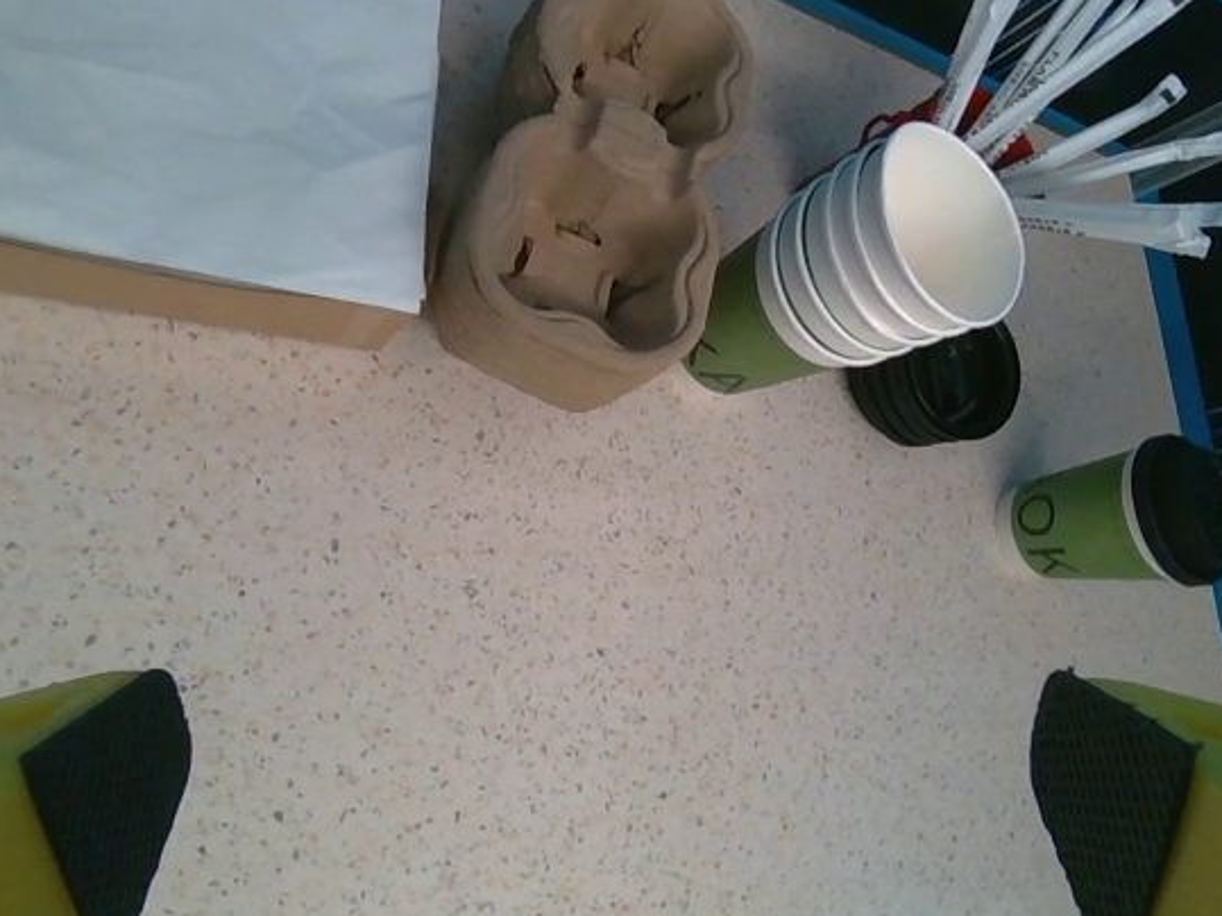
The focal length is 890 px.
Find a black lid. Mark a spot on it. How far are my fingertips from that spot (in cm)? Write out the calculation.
Where the fingertips would meet: at (608, 719), depth ≈ 9.3 cm
Black lid: at (1189, 509), depth ≈ 49.9 cm
Ahead = object depth − fingertip depth = 49.9 − 9.3 = 40.6 cm
Right of the fingertips ≈ 33.7 cm
Down from the fingertips ≈ 3.1 cm
Straight-line distance = √(ahead² + right² + down²) = √(40.6² + 33.7² + 3.1²) = 52.9 cm
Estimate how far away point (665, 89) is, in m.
0.447
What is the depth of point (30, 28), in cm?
30.9
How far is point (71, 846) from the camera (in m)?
0.075
